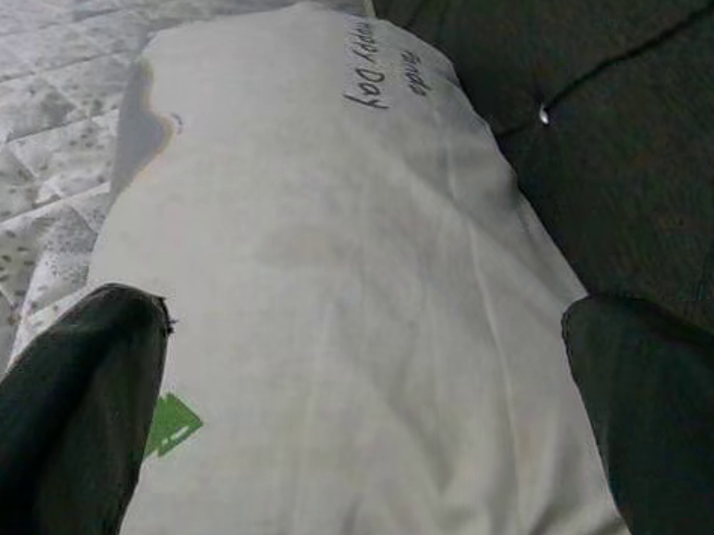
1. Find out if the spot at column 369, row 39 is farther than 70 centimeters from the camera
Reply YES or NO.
NO
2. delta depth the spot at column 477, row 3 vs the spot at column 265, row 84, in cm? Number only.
16.2
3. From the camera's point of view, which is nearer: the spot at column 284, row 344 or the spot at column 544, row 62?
spot at column 284, row 344
